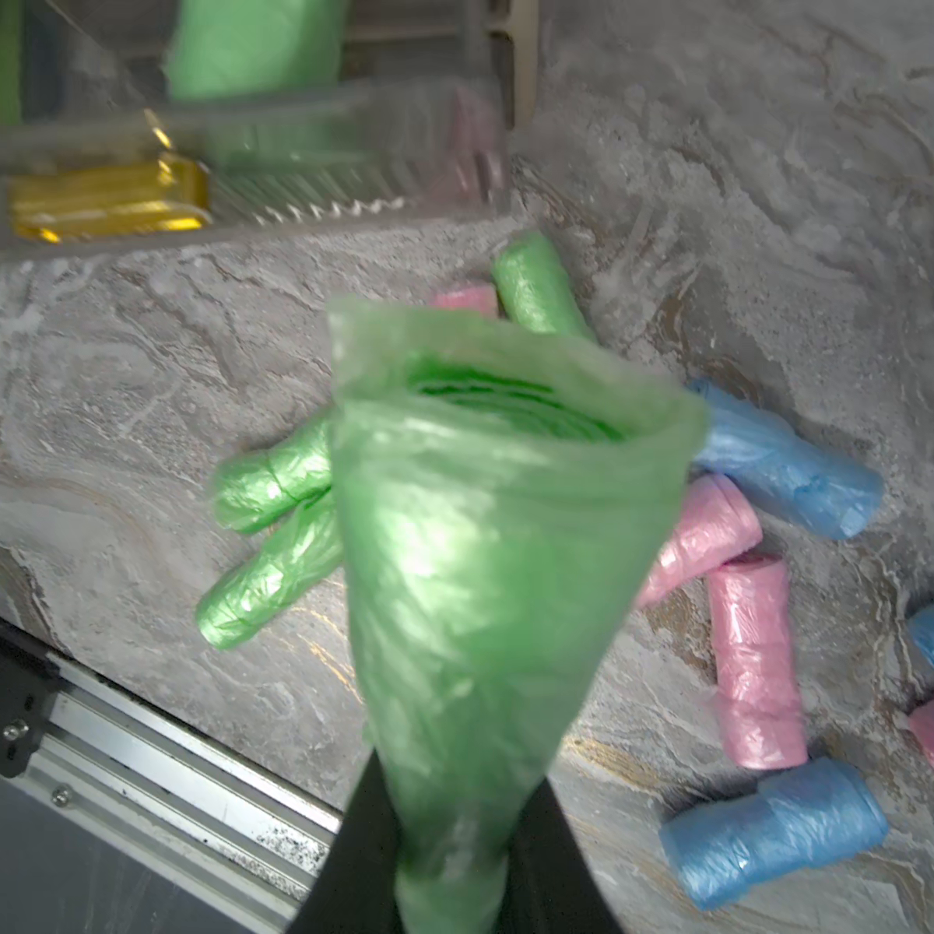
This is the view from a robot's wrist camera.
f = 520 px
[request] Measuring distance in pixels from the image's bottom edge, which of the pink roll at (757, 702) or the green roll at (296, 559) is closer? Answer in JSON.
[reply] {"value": "the pink roll"}
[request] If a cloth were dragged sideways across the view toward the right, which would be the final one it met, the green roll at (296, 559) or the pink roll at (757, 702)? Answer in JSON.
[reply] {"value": "the pink roll"}
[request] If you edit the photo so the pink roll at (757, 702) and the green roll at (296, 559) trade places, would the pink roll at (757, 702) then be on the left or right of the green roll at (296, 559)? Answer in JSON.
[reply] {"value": "left"}
